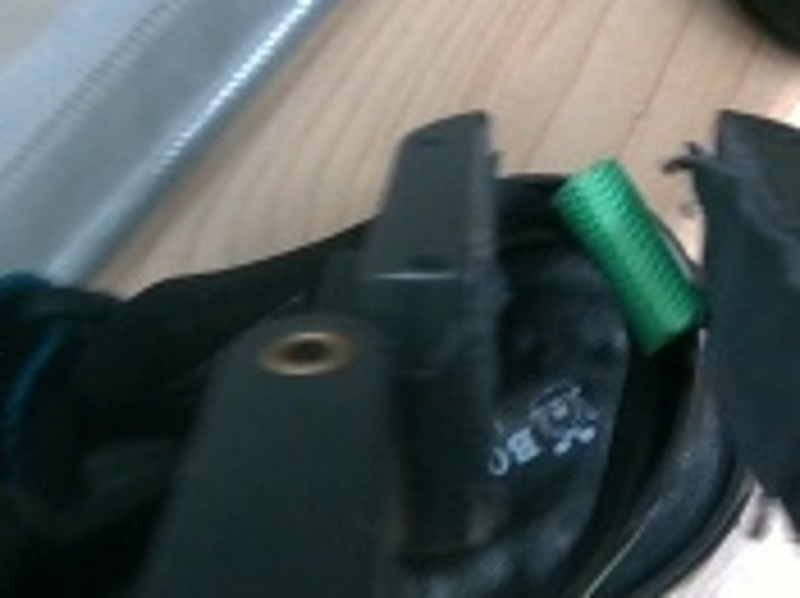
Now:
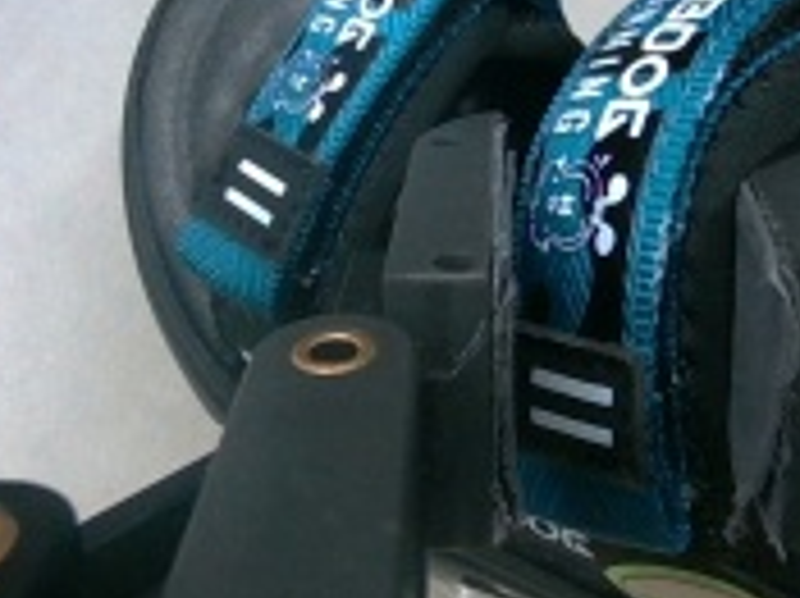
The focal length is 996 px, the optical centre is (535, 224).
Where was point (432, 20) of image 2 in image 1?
out of view
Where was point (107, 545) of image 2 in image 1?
on the gripper
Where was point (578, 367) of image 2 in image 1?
moved
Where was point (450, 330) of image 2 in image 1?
on the gripper
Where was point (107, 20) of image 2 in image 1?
out of view
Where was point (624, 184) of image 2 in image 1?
out of view
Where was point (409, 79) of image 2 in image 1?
out of view
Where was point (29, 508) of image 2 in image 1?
on the gripper
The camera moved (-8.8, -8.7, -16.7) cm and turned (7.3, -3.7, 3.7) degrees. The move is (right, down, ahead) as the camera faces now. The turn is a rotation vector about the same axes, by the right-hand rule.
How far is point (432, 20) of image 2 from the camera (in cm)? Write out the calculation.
Same point in image 1: out of view, so can't triangulate
Depth by eye ~ 12.8 cm
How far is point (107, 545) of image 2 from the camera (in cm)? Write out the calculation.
Same point in image 1: it moves with the camera, so can't triangulate
Depth by eye ~ 7.0 cm
